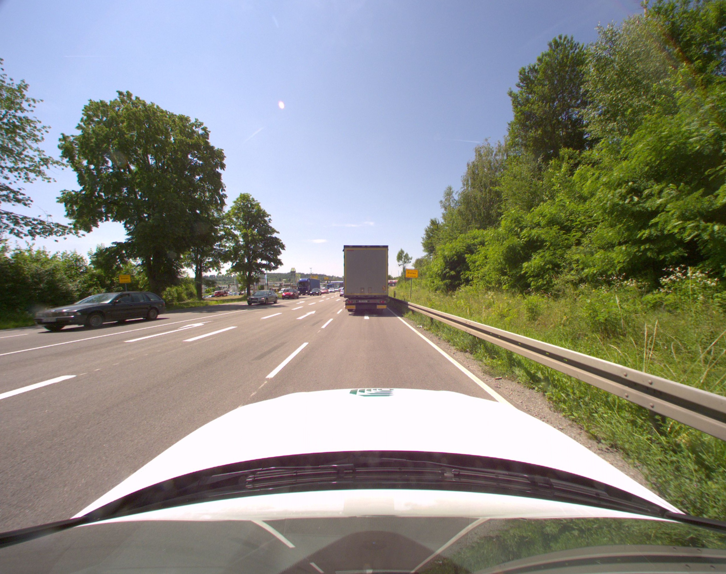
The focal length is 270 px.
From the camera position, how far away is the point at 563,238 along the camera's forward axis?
36.8 ft

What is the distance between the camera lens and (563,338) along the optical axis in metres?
6.71

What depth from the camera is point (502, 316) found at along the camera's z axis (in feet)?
31.0

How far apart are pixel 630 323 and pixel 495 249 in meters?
8.06

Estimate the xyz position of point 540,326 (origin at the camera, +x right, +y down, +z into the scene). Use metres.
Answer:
(4.92, 1.15, 7.77)

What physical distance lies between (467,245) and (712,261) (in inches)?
598

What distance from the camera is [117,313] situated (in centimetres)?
1184

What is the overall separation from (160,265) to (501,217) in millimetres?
27798

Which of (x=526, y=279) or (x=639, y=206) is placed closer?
(x=639, y=206)

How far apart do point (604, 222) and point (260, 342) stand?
39.2ft

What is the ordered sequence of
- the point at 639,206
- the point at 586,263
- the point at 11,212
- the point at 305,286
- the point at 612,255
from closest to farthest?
the point at 639,206 → the point at 612,255 → the point at 586,263 → the point at 11,212 → the point at 305,286

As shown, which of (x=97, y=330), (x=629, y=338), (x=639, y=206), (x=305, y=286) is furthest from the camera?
(x=305, y=286)

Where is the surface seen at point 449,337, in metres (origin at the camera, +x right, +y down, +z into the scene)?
(2.32, 1.48, 7.80)

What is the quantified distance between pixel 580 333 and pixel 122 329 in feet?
50.1

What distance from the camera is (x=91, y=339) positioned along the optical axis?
8.38 metres

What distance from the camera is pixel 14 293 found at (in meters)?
16.8

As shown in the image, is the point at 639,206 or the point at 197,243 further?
the point at 197,243

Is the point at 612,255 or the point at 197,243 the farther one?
the point at 197,243

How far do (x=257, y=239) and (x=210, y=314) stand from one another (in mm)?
28828

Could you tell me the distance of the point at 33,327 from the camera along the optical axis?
13.0 m

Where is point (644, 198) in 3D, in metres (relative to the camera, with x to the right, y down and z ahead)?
(7.08, -2.21, 6.97)

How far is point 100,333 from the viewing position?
9.72 metres

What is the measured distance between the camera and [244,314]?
53.2ft
